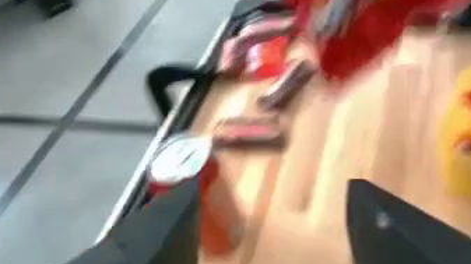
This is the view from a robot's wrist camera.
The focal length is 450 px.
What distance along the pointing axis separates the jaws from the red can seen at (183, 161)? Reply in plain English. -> Roughly 26.1 centimeters.
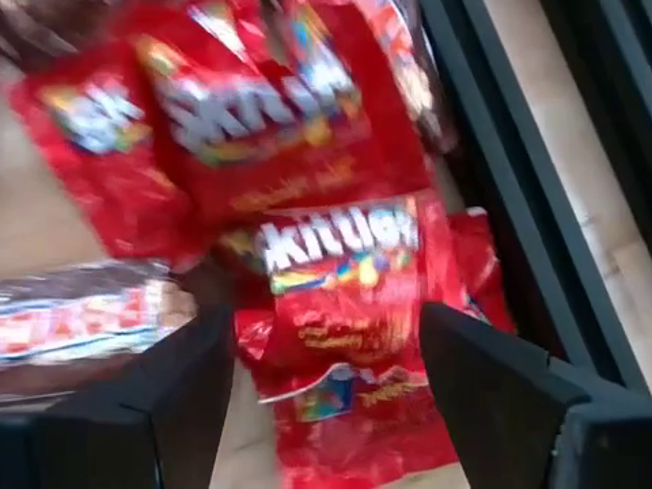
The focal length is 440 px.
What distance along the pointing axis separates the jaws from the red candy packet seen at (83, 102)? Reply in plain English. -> Roughly 3.5 centimeters.
